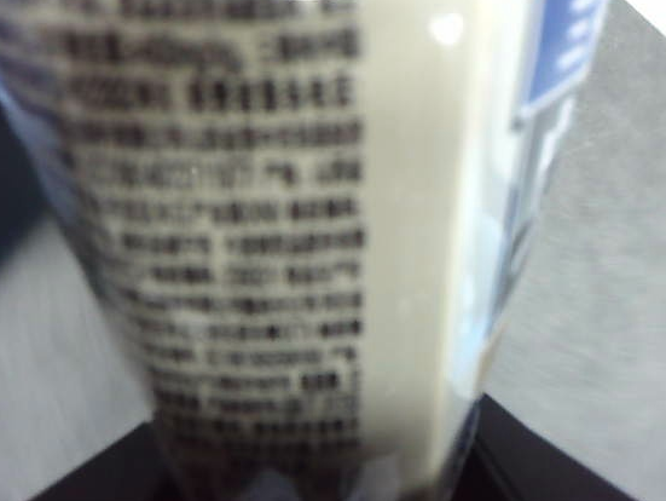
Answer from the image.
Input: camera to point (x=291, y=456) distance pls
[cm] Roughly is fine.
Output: About 6 cm
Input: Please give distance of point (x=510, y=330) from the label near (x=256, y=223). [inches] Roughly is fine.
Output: About 8 in
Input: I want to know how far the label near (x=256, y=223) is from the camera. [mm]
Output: About 52 mm
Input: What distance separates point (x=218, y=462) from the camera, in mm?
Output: About 71 mm
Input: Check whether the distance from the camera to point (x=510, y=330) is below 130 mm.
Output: No
